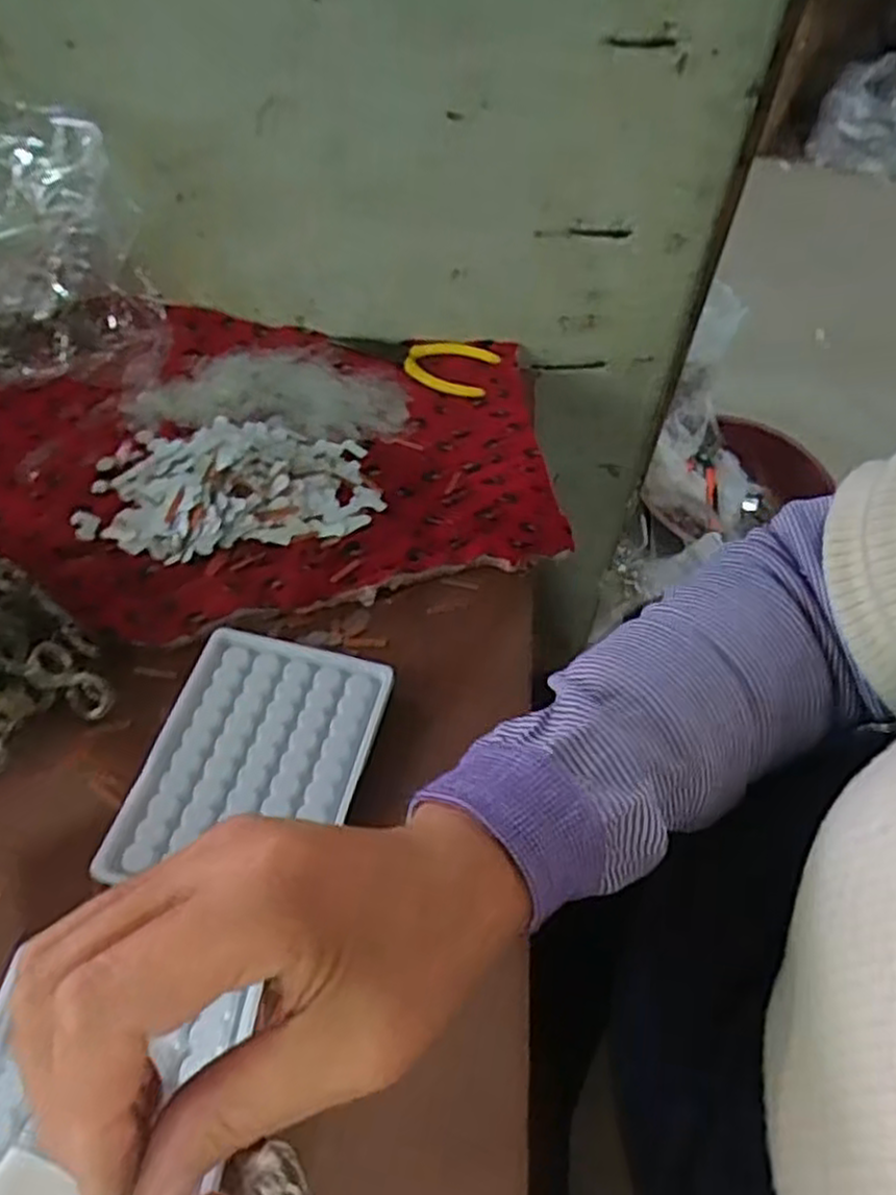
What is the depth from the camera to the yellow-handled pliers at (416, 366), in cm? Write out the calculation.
Edge pixels: (335, 343), (500, 355)
Actual size across the view ~ 11.9 cm
Size in the image = sqrt((500 - 335)**2 + (355 - 343)**2) = 165 px
Focal length ~ 800 px
Distance = focal length * actual size / size in the image = 800 * 11.9 / 165 = 57.7 cm
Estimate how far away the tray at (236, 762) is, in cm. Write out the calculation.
Edge pixels: (244, 632), (111, 885)
Actual size across the view ~ 13.2 cm
Size in the image = sqrt((244 - 111)**2 + (885 - 632)**2) = 286 px
Distance = focal length * actual size / size in the image = 800 * 13.2 / 286 = 36.9 cm
